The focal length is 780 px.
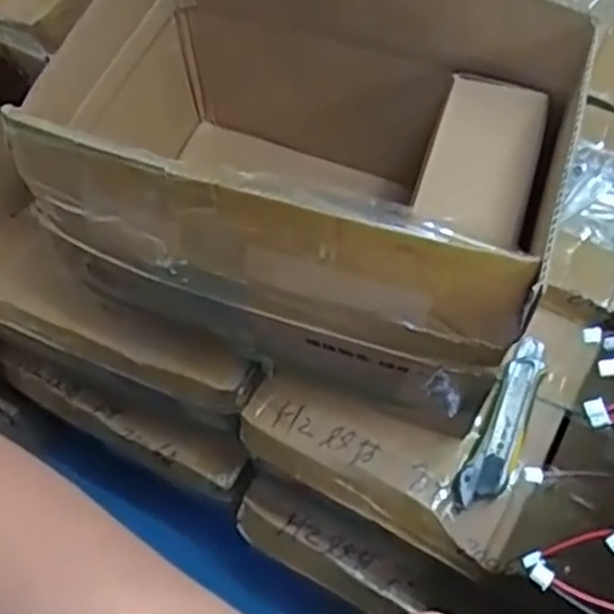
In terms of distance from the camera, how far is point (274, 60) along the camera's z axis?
706 millimetres

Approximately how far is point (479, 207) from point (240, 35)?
11.59 inches

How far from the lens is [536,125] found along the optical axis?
1.825ft

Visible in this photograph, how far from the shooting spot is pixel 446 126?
555 mm

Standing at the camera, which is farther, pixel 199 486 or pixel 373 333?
pixel 199 486

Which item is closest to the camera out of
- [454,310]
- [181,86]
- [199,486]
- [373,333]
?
[454,310]

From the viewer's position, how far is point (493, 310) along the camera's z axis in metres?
0.448

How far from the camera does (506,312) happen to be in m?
0.444

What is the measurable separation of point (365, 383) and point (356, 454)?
81 mm

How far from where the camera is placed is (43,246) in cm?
75.6

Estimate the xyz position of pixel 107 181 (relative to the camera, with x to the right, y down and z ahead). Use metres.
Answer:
(-0.124, -0.078, 0.479)

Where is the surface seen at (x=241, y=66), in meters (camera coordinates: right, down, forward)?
(-0.062, -0.229, 0.725)

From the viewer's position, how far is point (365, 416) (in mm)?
664

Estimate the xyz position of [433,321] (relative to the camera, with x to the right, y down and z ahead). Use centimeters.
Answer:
(7.6, 0.8, 46.8)

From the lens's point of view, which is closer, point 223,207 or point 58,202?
point 223,207

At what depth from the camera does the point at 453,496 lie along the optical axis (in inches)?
24.75

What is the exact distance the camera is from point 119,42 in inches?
22.41

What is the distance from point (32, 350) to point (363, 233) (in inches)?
21.87

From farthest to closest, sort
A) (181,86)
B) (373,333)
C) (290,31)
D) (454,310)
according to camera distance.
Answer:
(181,86) → (290,31) → (373,333) → (454,310)

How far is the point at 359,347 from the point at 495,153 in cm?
16.9

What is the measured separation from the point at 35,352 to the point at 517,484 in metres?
0.531

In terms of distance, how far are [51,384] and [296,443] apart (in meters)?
0.359

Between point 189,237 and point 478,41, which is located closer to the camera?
point 189,237
